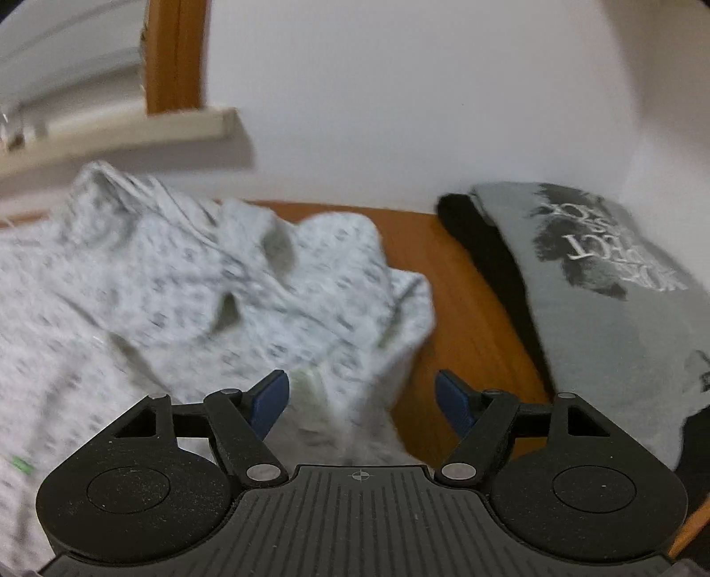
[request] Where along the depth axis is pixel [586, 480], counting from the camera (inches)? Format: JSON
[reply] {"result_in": 1.7}
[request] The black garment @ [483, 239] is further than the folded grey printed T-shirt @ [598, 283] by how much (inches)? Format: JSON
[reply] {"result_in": 3.8}
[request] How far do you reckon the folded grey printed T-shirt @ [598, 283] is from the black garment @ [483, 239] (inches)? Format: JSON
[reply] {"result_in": 5.1}
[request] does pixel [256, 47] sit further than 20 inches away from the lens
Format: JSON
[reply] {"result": false}
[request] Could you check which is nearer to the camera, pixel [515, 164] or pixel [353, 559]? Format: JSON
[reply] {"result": "pixel [353, 559]"}
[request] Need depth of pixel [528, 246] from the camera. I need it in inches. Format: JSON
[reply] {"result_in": 10.7}
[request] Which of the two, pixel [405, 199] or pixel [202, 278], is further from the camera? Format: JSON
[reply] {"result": "pixel [405, 199]"}
